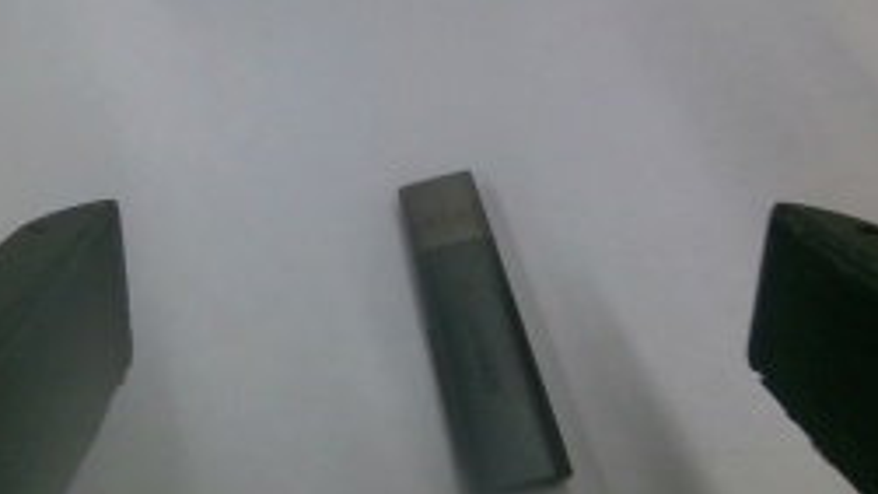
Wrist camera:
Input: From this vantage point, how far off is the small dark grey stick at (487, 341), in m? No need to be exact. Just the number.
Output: 0.14
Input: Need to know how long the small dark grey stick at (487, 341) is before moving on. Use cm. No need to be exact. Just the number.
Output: 6
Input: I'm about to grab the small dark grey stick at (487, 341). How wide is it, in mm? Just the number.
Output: 17
